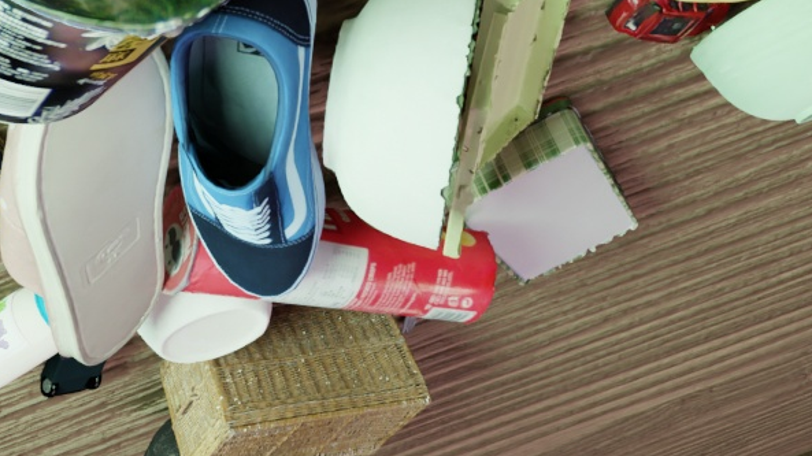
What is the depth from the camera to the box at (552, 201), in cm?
96.9
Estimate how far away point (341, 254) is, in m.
0.816
